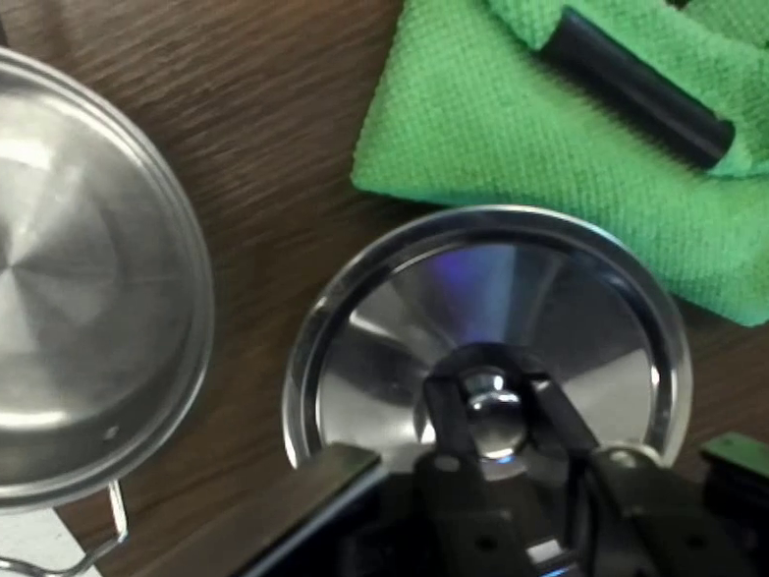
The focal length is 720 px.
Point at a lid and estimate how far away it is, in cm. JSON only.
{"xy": [513, 276], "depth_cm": 16.6}
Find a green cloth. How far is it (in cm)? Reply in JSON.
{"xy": [486, 134], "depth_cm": 15.4}
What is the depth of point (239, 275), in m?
0.184
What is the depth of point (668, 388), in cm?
18.0
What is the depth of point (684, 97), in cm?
15.2
